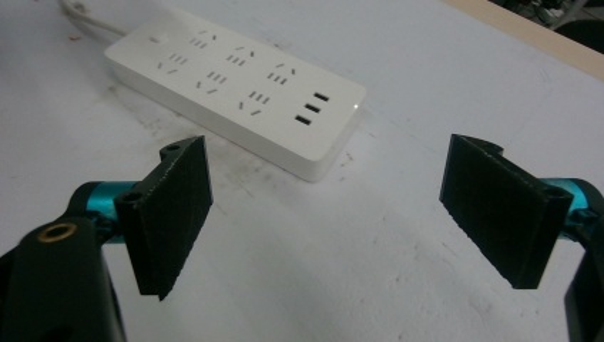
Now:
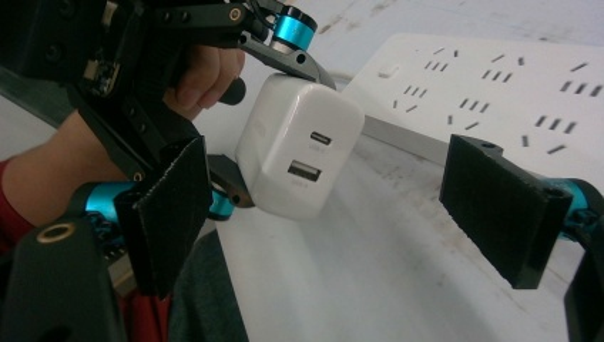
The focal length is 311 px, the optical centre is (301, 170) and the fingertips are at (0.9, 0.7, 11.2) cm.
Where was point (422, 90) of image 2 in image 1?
[183, 59]
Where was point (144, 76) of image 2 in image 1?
out of view
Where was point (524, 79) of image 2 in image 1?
[251, 66]
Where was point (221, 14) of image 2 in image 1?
out of view
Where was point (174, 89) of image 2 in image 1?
out of view
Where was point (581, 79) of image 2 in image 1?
[278, 74]
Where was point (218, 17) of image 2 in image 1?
out of view
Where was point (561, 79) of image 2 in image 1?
[270, 71]
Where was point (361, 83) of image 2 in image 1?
[132, 41]
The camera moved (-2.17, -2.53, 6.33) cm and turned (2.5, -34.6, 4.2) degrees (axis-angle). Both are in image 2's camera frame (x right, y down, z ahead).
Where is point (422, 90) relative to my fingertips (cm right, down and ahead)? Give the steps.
Match in image 1: (183, 59)
Lens distortion: small
Corrected for the turn = (183, 59) rotated by (-2.5, 34.6, -4.2) degrees = (371, 80)
Shift in x = 371 − 422 = -51 px
Pixels from centre = 371 − 301 = 70 px
Depth = (focal length × move right − pixels from centre × move ahead) / shift = (311 × (-2.17) − 70 × 6.33) / (-51) = (-674.87 − 443.1) / (-51) = -1117.97 / (-51) = 21.9 cm
Right of the camera = (x − centre x) × depth / focal length = (422 − 301) × 21.9 / 311 = 8.5 cm
Down from the camera = (y − centre y) × depth / focal length = (90 − 170) × 21.9 / 311 = -5.6 cm
From the fingertips = (right, down, depth) − fingertips = (8.5, -5.6, 21.9) − (0.9, 0.7, 11.2) = (7.6, -6.3, 10.7) cm
Between the fingers? no
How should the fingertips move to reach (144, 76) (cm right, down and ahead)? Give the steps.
Match in image 1: out of view, so can't triangulate
Depth ≈ 15.5 cm
Right of the camera = (x − centre x) × depth / focal length = (144 − 301) × 15.5 / 311 = -7.8 cm
Down from the camera = (y − centre y) × depth / focal length = (76 − 170) × 15.5 / 311 = -4.7 cm
From the fingertips = (right, down, depth) − fingertips = (-7.8, -4.7, 15.5) − (0.9, 0.7, 11.2) = (-8.7, -5.4, 4.3) cm
Between the fingers? no
